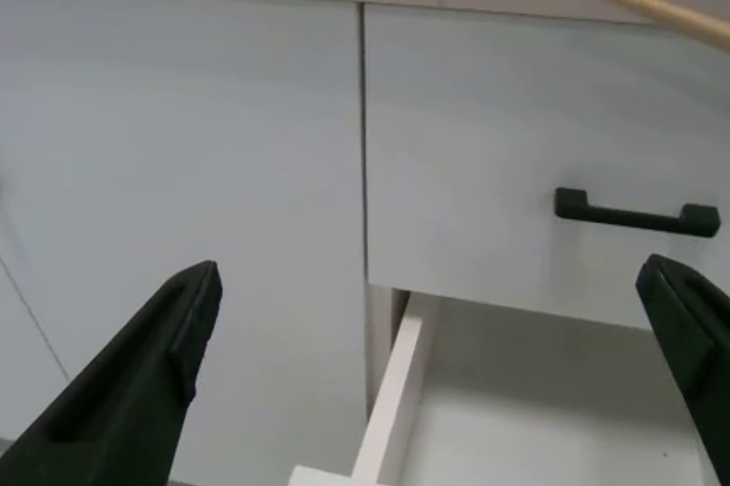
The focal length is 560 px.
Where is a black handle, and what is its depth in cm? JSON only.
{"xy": [636, 215], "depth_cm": 35.3}
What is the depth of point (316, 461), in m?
0.65
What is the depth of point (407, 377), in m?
0.45
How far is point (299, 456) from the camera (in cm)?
65.2
